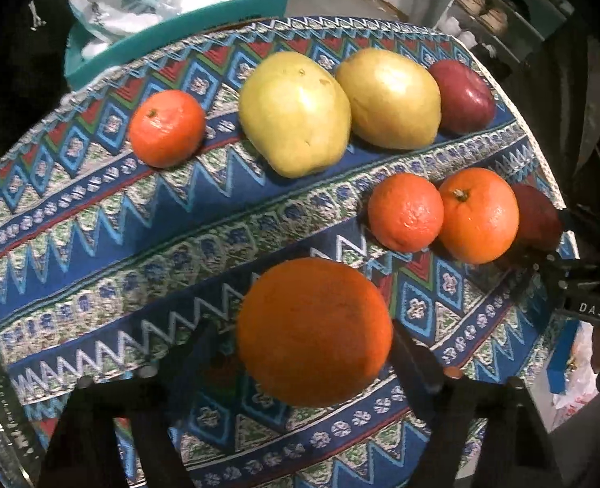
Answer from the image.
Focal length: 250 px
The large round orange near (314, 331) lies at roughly 8.0 centimetres from the camera.
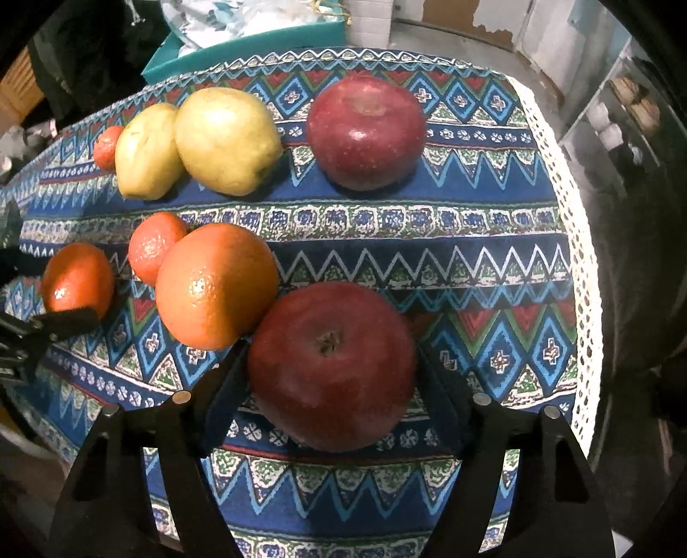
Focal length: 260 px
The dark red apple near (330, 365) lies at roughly 7.7 centimetres from the camera.
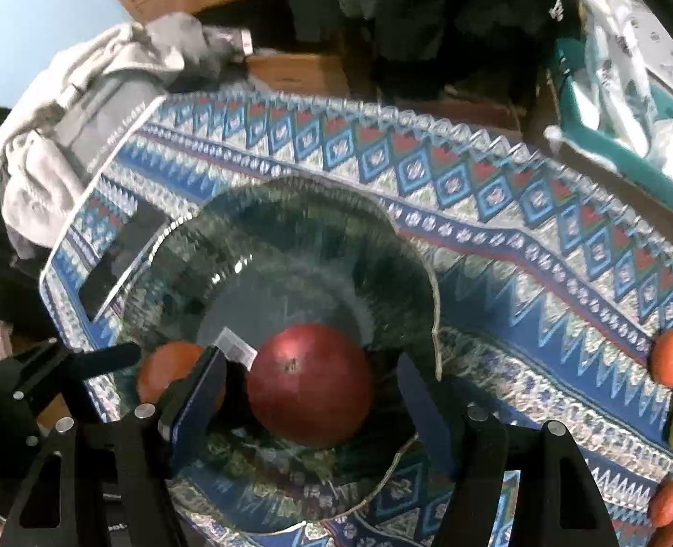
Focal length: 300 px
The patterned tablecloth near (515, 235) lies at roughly 16.8 centimetres from the camera.
